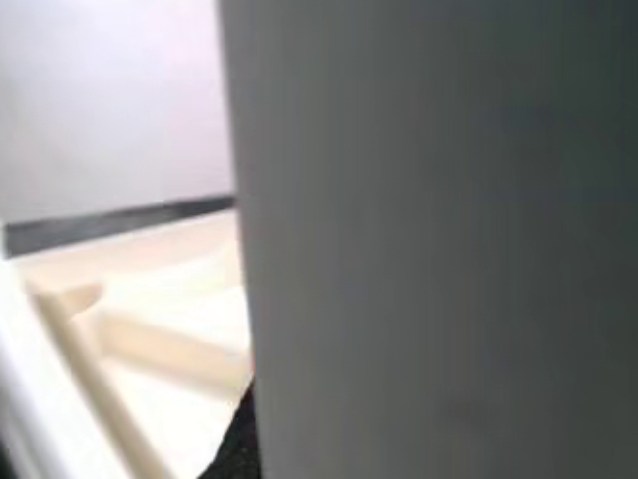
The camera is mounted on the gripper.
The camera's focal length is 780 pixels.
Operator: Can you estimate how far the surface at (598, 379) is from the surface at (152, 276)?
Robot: 43.5cm
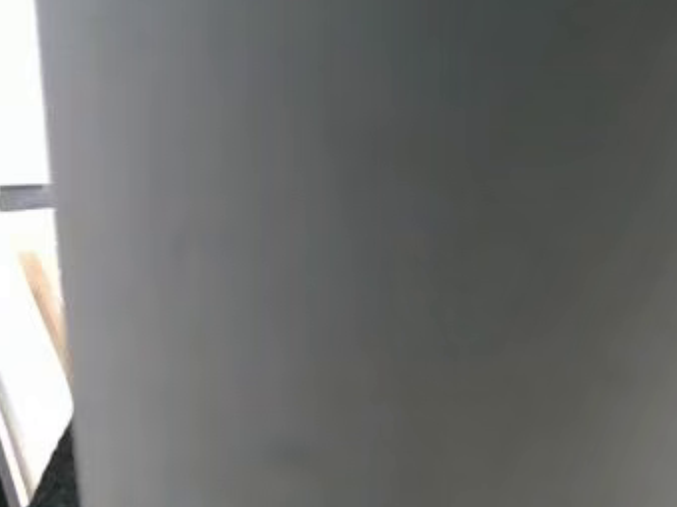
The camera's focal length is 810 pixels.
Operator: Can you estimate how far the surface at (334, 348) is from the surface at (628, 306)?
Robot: 1.8cm
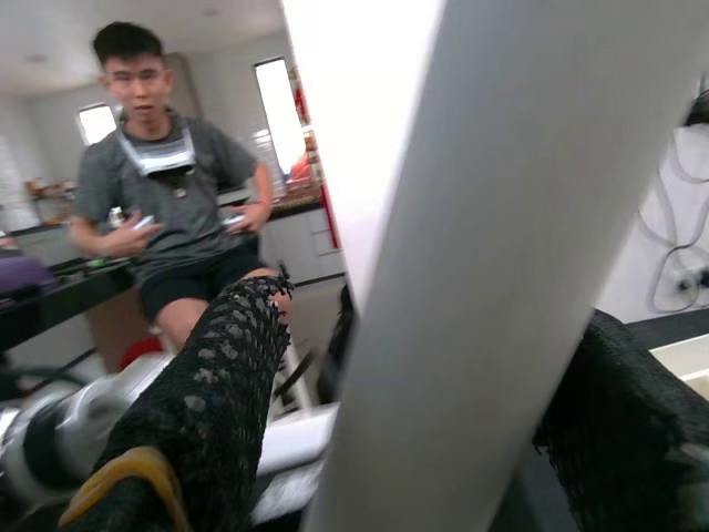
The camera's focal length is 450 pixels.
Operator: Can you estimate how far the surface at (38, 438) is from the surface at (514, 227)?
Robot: 33.0cm
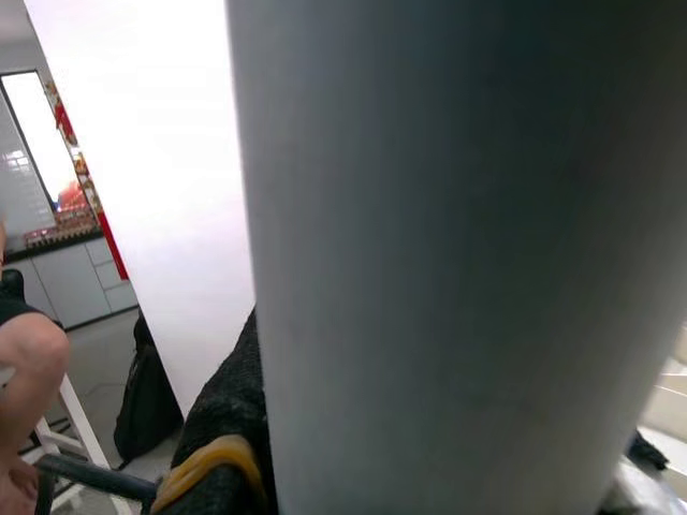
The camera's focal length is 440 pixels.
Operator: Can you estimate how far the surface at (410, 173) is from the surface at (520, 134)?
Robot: 1.6cm
